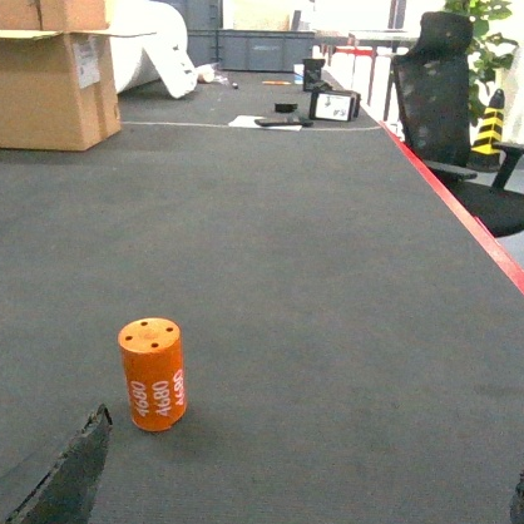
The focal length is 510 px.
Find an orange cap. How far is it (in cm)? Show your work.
Position in the image: (152, 372)
Endpoints: (145, 317), (164, 430)
Size in the image = √((164 - 145)² + (430 - 317)²) = 115 px
True size ≈ 9.0 cm
Depth = focal length × true size / size in the image = 510 × 9.0 / 115 = 39.9 cm
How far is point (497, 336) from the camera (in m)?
0.53
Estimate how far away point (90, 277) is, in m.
0.63
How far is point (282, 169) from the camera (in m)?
1.07
